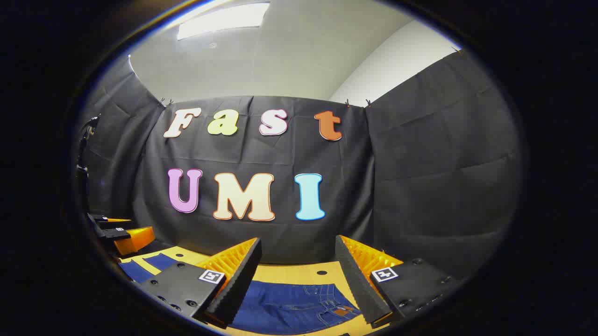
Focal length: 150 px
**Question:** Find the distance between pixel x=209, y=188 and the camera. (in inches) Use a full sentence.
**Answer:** Measured from the camera, pixel x=209, y=188 is 28.5in away.

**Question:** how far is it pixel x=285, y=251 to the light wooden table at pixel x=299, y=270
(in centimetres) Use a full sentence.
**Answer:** The direct distance between pixel x=285, y=251 and the light wooden table at pixel x=299, y=270 works out to 14.5cm.

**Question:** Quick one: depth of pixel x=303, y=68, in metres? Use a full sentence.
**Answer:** In camera coordinates, pixel x=303, y=68 has a depth of 1.521m.

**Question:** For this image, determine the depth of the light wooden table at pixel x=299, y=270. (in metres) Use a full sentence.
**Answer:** From the viewpoint of this photo, the light wooden table at pixel x=299, y=270 is 0.607m away.

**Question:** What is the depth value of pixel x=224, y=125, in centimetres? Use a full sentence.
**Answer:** In camera coordinates, pixel x=224, y=125 has a depth of 79.3cm.

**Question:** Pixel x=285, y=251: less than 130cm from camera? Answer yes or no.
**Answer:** Yes.

